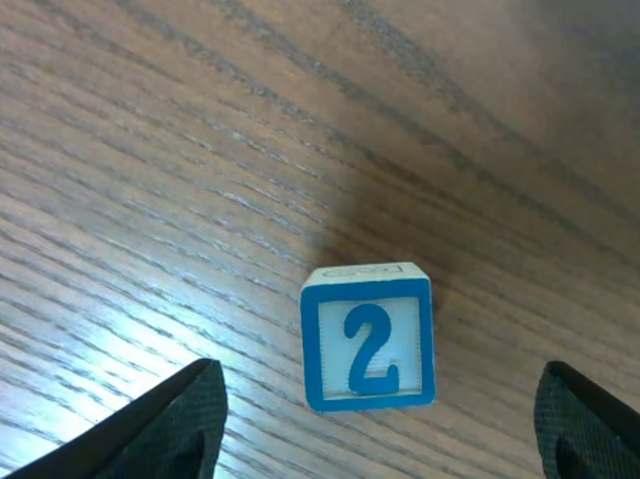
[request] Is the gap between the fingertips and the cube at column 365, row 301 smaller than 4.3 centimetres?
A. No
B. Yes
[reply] B
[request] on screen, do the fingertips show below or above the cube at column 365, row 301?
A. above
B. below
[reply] B
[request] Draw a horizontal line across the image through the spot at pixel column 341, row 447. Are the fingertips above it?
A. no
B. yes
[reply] B
